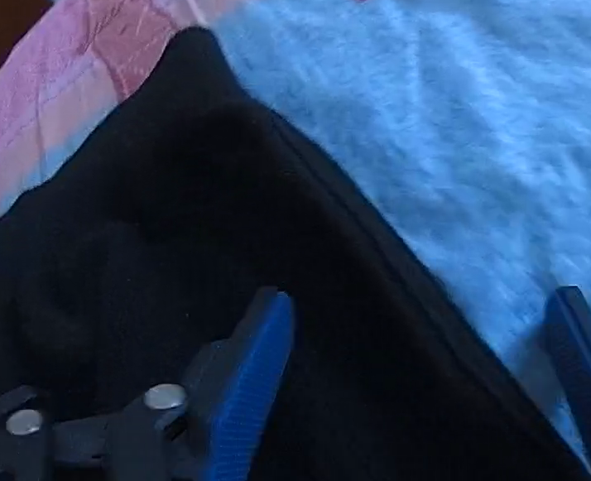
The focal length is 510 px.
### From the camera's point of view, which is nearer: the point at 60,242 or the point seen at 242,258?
The point seen at 242,258.

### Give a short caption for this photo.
Gripper over folded dark fabric

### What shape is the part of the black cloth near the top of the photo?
It narrows to a blunt, rounded point.

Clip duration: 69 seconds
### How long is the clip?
69 seconds

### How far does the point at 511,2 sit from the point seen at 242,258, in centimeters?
Around 13.3 centimeters.

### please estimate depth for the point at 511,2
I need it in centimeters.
Around 16.2 centimeters.

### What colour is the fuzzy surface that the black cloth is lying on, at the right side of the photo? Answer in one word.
Blue

